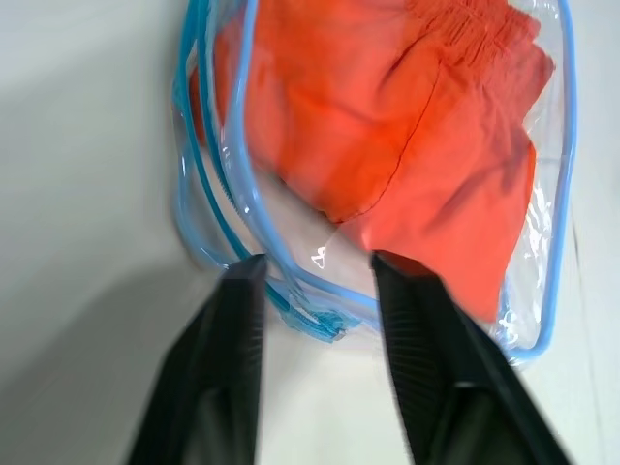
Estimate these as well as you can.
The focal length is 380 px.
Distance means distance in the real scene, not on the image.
Euclidean distance point 80,87 to point 598,431	12.9 inches
point 80,87 camera depth	4.6 inches
Euclidean point 498,356–point 77,88	5.2 inches
